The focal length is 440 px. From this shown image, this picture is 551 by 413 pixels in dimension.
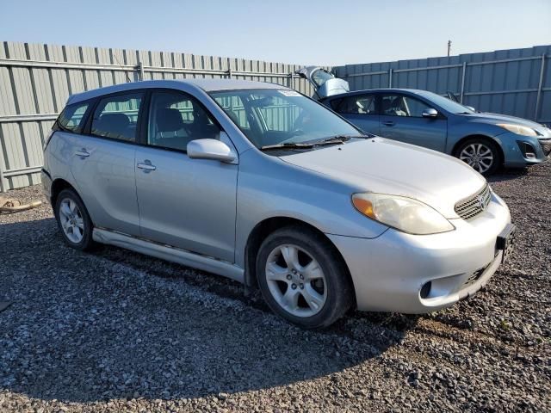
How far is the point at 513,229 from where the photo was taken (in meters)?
3.20

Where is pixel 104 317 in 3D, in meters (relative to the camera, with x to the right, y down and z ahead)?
(-1.30, 0.84, 3.37)

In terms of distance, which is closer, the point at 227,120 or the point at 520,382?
the point at 520,382

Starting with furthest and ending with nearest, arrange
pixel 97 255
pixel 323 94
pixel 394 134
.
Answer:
pixel 323 94 → pixel 394 134 → pixel 97 255

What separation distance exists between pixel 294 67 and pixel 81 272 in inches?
477

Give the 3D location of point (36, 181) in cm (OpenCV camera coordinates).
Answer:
(-463, -49, 859)

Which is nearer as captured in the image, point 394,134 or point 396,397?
point 396,397

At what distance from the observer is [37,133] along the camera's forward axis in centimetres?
843

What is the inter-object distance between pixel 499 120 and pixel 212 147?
6461mm

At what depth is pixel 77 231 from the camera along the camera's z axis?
4.78m

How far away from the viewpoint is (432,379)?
253cm

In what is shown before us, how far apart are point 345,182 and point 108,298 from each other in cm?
222

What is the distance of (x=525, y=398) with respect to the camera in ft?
7.62

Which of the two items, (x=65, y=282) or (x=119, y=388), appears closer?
(x=119, y=388)

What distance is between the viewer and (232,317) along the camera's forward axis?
3.30 m

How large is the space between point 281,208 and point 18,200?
18.7ft

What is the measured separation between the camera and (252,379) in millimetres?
2600

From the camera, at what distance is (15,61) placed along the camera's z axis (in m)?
7.82

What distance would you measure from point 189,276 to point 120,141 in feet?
4.62

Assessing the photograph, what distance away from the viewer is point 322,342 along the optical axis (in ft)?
9.62

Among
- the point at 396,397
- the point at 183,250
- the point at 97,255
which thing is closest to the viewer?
the point at 396,397

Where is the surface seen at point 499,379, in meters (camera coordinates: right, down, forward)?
(1.26, 0.97, 2.50)

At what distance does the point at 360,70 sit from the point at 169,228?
47.4 feet
